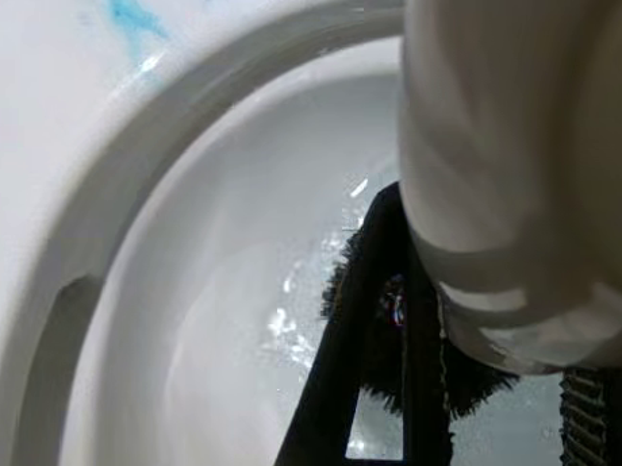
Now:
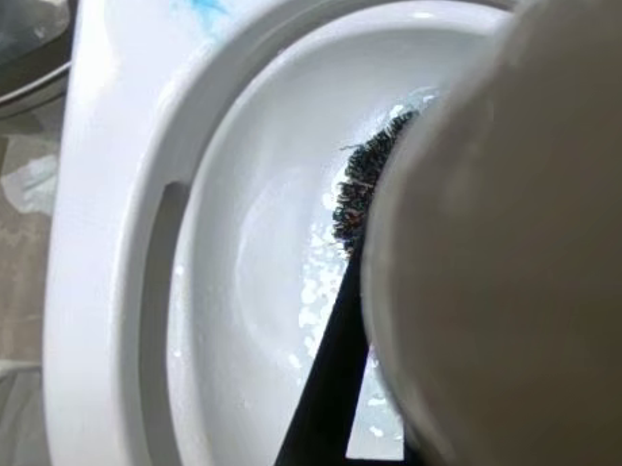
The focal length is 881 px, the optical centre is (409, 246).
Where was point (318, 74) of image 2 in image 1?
[299, 127]
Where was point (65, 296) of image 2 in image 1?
out of view
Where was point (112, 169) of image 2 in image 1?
out of view
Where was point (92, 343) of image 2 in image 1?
out of view
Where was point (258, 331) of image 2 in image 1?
out of view
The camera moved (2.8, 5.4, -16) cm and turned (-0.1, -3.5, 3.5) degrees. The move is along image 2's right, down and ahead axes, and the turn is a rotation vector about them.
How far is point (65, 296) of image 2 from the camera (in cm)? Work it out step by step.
Match in image 1: out of view, so can't triangulate
Depth by eye ~ 45.8 cm
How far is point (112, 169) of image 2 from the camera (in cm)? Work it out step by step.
Match in image 1: out of view, so can't triangulate
Depth by eye ~ 45.3 cm
